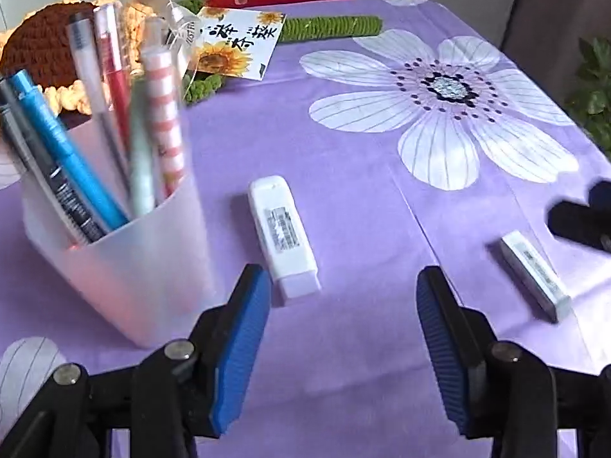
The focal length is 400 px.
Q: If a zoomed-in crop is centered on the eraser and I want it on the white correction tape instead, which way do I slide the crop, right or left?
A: Left.
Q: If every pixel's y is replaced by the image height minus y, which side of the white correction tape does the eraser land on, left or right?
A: Right.
